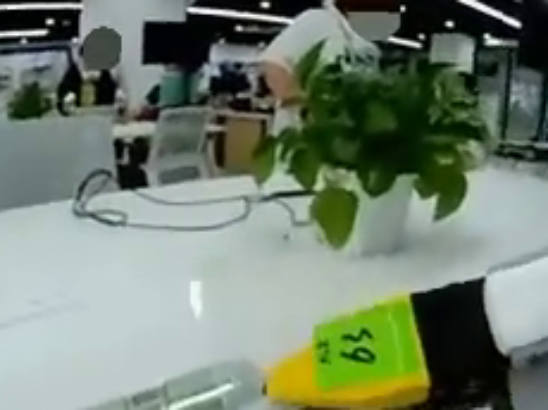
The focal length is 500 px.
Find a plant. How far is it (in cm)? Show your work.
Pixel: (377, 127)
Edge pixels: (292, 127), (466, 179)
Size in the image = sqrt((466 - 292)^2 + (179 - 127)^2) = 182 px
Physical size ≈ 26.7 cm
Distance from the camera = focal length * physical size / size in the image = 500 * 26.7 / 182 = 73.4 cm
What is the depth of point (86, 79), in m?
3.536
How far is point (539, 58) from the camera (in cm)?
178.2
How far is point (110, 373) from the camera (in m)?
0.414
